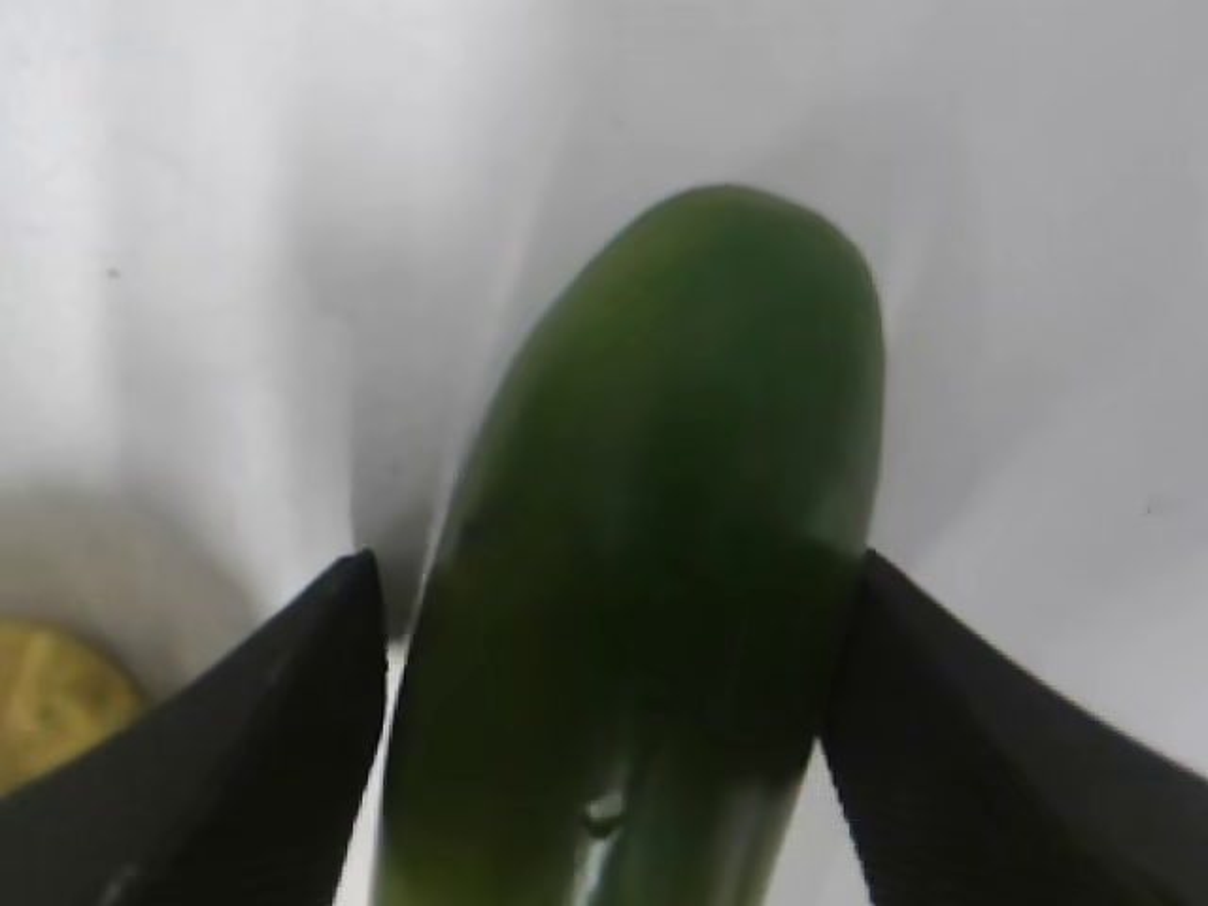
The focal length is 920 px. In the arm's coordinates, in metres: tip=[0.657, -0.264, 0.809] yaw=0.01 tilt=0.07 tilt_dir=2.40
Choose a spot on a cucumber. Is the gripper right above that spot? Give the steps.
Cucumber: at (652, 569)
Where the gripper would land: (599, 613)
Offset right in the image ≈ 0.006 m
Offset up in the image ≈ 0.018 m
Image right, in the arm's axes = (cos(yaw), sin(yaw)) = (cos(0.01), sin(0.01)) = (1.000, 0.010)
Image up, in the arm's axes = (-sin(yaw), cos(yaw)) = (-0.010, 1.000)
Move = offset right * image right + offset up * image up = 0.006 * (1.000, 0.010) + 0.018 * (-0.010, 1.000) = (0.006, 0.018) m
New position = tip + move = (0.657, -0.264) + (0.006, 0.018) = (0.663, -0.246) m
Distance to move = sqrt(0.006^2 + 0.018^2) = 0.019 m
Lined up (within 0.02 m)? 0.019 < 0.02, so yes
